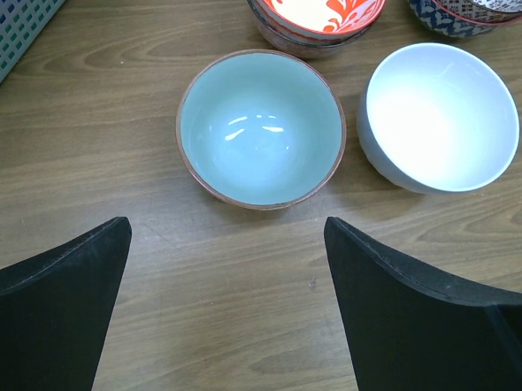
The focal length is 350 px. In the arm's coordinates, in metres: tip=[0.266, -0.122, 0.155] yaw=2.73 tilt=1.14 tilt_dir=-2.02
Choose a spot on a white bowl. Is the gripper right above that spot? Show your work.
White bowl: pixel (438, 127)
Where the gripper would land: (220, 251)
Error right in the picture ≈ 0.181 m
Error up in the picture ≈ 0.100 m
Picture right, in the arm's axes = (cos(yaw), sin(yaw)) = (cos(2.73), sin(2.73)) = (-0.916, 0.400)
Picture up, in the arm's axes = (-sin(yaw), cos(yaw)) = (-0.400, -0.916)
Move = error right × picture right + error up × picture up = 0.181 × (-0.916, 0.400) + 0.100 × (-0.400, -0.916) = (-0.206, -0.019) m
New position = tip + move = (0.266, -0.122) + (-0.206, -0.019) = (0.060, -0.141) m
Length of the move = √((-0.206)² + (-0.019)²) = 0.207 m
Lined up (within 0.02 m)? 0.207 ≥ 0.02, so no
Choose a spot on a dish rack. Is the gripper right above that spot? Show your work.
Dish rack: pixel (11, 15)
Where the gripper would land: (220, 251)
Error right in the picture ≈ -0.159 m
Error up in the picture ≈ 0.167 m
Picture right, in the arm's axes = (cos(yaw), sin(yaw)) = (cos(2.73), sin(2.73)) = (-0.916, 0.400)
Picture up, in the arm's axes = (-sin(yaw), cos(yaw)) = (-0.400, -0.916)
Move = error right × picture right + error up × picture up = -0.159 × (-0.916, 0.400) + 0.167 × (-0.400, -0.916) = (0.079, -0.217) m
New position = tip + move = (0.266, -0.122) + (0.079, -0.217) = (0.345, -0.339) m
Length of the move = √(0.079² + (-0.217)²) = 0.231 m
Lined up (within 0.02 m)? 0.231 ≥ 0.02, so no
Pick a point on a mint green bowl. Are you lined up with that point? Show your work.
Mint green bowl: pixel (261, 132)
Where the gripper would land: (220, 251)
Error right in the picture ≈ 0.032 m
Error up in the picture ≈ 0.092 m
Picture right, in the arm's axes = (cos(yaw), sin(yaw)) = (cos(2.73), sin(2.73)) = (-0.916, 0.400)
Picture up, in the arm's axes = (-sin(yaw), cos(yaw)) = (-0.400, -0.916)
Move = error right × picture right + error up × picture up = 0.032 × (-0.916, 0.400) + 0.092 × (-0.400, -0.916) = (-0.066, -0.071) m
New position = tip + move = (0.266, -0.122) + (-0.066, -0.071) = (0.200, -0.193) m
Length of the move = √((-0.066)² + (-0.071)²) = 0.097 m
Lined up (within 0.02 m)? 0.097 ≥ 0.02, so no
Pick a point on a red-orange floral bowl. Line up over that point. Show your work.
Red-orange floral bowl: pixel (320, 2)
Where the gripper would land: (220, 251)
Error right in the picture ≈ 0.088 m
Error up in the picture ≈ 0.219 m
Picture right, in the arm's axes = (cos(yaw), sin(yaw)) = (cos(2.73), sin(2.73)) = (-0.916, 0.400)
Picture up, in the arm's axes = (-sin(yaw), cos(yaw)) = (-0.400, -0.916)
Move = error right × picture right + error up × picture up = 0.088 × (-0.916, 0.400) + 0.219 × (-0.400, -0.916) = (-0.168, -0.165) m
New position = tip + move = (0.266, -0.122) + (-0.168, -0.165) = (0.098, -0.287) m
Length of the move = √((-0.168)² + (-0.165)²) = 0.235 m
Lined up to begin with (within 0.02 m)? 0.235 ≥ 0.02, so no
